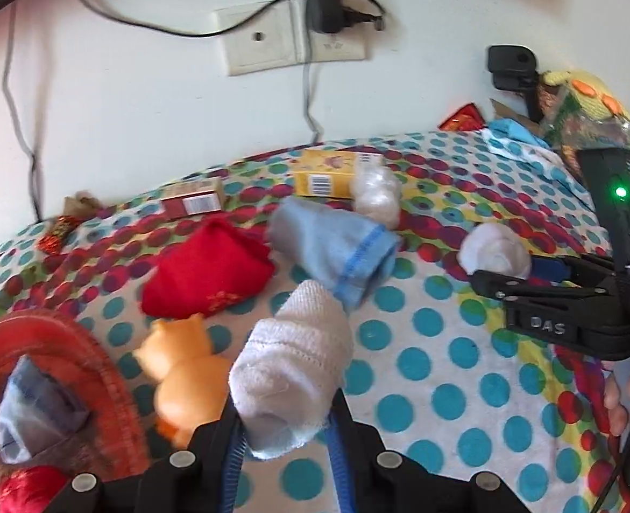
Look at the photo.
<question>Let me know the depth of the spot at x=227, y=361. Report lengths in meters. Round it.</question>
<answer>0.17 m.</answer>
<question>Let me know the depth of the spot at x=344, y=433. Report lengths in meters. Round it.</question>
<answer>0.08 m.</answer>
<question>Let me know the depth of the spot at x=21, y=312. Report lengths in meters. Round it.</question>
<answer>0.20 m.</answer>
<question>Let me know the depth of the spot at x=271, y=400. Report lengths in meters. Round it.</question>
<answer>0.09 m.</answer>
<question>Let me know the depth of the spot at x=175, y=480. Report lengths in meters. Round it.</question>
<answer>0.06 m.</answer>
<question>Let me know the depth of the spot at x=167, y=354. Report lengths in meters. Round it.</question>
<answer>0.16 m.</answer>
